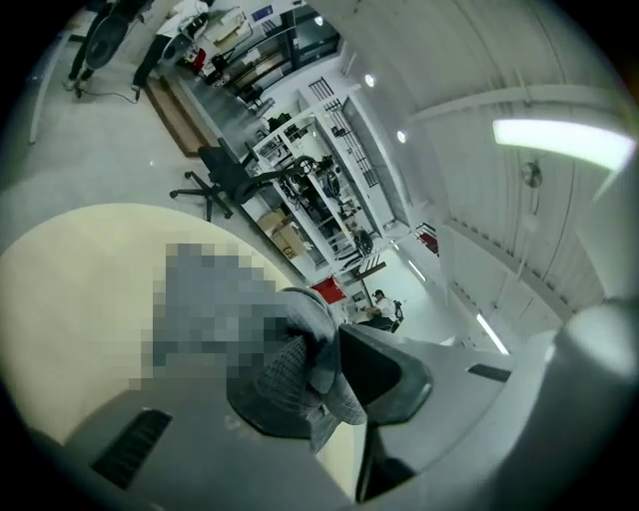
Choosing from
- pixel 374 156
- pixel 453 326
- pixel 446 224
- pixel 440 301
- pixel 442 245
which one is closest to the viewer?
pixel 374 156

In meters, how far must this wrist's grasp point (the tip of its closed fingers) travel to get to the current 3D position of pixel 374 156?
2.102

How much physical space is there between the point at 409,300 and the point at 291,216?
4995mm

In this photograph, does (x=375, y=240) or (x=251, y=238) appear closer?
(x=251, y=238)

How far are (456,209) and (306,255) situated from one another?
8.926ft

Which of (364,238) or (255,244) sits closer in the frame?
(255,244)

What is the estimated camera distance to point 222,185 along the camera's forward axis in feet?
3.326

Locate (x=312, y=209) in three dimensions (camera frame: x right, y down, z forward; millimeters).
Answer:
(-270, -1011, 3357)

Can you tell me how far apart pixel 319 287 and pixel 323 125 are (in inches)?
77.02

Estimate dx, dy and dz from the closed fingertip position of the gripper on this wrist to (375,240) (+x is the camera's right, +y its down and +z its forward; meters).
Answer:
(0.832, -0.268, 2.249)

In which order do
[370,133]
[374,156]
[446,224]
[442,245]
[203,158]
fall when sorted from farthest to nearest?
[442,245] → [446,224] → [374,156] → [370,133] → [203,158]

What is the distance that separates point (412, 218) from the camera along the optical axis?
90.84 inches

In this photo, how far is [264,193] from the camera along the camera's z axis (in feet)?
6.880

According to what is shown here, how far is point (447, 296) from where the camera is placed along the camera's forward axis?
3.661 meters

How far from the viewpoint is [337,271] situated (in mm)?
2192

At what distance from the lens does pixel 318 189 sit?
63.08 inches

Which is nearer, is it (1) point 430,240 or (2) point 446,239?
(2) point 446,239

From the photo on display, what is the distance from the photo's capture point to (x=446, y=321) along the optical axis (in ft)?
11.699

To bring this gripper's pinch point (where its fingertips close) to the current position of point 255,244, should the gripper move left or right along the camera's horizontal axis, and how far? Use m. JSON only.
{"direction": "left", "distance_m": 0.850}

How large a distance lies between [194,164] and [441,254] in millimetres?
4522

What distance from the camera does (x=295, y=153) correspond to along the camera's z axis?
1.396 meters

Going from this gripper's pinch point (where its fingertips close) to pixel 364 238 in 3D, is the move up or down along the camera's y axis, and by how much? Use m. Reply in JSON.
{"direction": "up", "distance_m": 0.265}

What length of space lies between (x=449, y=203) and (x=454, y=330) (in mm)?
3697

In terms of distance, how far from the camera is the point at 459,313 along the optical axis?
11.293 feet

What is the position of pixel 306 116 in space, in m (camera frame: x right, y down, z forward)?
(-0.183, -1.408, 1.228)

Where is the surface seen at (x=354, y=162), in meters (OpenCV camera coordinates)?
(1.470, -4.330, 6.454)

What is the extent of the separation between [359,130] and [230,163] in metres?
1.516
